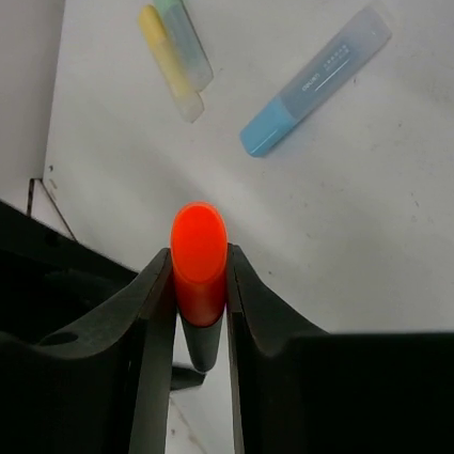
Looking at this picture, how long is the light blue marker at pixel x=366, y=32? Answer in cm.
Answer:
11.5 cm
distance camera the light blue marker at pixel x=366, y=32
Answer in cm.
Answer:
23.4 cm
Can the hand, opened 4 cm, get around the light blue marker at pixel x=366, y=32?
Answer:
Yes
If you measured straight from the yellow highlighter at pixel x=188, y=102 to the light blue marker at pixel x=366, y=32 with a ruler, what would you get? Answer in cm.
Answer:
15.9 cm
